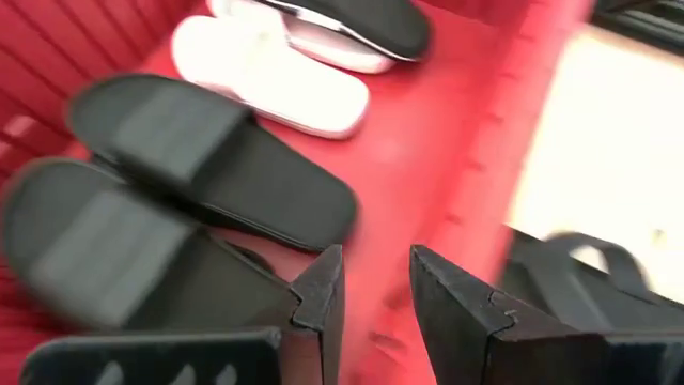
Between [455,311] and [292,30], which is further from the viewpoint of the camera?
[292,30]

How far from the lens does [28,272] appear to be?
0.767ft

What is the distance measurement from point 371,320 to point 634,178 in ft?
1.11

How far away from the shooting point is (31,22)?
0.30 m

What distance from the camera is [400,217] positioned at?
365 millimetres

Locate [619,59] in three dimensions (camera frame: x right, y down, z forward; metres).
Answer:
(0.361, -0.181, 0.449)

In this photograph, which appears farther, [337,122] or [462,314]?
[337,122]

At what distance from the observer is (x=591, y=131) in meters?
0.41

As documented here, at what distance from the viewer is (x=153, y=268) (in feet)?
0.77

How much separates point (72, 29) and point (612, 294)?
577mm

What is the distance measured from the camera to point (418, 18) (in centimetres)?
40.6

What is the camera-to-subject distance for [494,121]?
7.22 inches

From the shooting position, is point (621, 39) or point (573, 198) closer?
point (573, 198)

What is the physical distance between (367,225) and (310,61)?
196 millimetres

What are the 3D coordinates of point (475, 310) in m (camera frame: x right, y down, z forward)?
(0.025, 0.022, 0.065)

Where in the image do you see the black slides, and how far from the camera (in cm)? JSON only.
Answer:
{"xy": [204, 160], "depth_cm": 26.2}

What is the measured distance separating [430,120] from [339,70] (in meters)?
0.13

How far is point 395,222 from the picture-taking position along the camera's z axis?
0.36 metres
